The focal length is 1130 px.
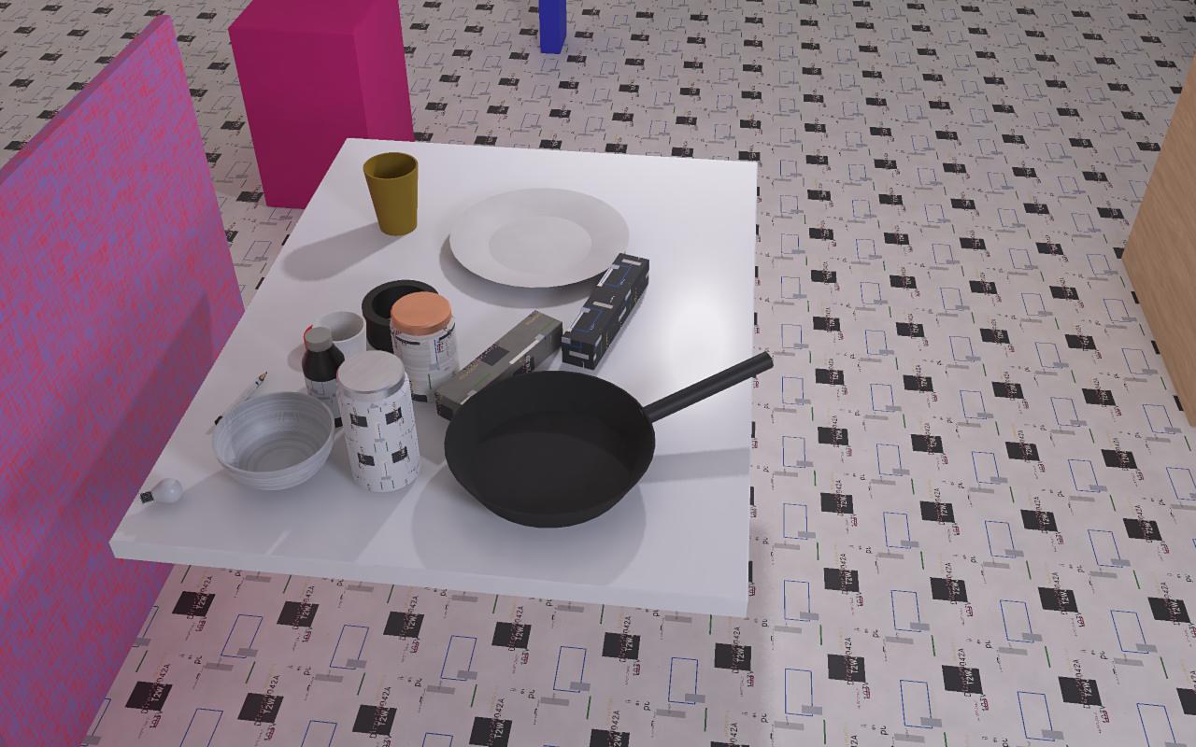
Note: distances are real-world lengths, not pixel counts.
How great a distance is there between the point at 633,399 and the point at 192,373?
3.295 ft

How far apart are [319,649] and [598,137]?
1.774 metres

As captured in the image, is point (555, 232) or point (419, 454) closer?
point (419, 454)

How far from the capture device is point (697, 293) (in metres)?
1.576

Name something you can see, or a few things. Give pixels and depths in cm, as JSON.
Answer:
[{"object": "box", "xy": [605, 312], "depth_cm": 147.3}]

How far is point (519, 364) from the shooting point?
55.72 inches

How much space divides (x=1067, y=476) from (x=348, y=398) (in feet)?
4.942

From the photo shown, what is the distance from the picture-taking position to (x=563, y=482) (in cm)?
129.2

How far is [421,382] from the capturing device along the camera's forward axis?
1.373 meters

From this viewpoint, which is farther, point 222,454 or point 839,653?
point 839,653

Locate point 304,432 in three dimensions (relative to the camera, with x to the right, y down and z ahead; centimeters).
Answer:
(-34.7, 7.0, 133.8)

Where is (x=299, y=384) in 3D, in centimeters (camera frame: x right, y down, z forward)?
(-37.6, 1.4, 142.8)

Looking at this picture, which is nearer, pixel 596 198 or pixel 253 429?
pixel 253 429

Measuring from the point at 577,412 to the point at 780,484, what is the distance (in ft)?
2.806

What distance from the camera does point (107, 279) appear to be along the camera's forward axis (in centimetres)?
169.1

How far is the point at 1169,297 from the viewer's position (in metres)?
2.402

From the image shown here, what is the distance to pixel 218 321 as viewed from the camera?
2087 millimetres

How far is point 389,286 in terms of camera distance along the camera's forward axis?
150.7 centimetres
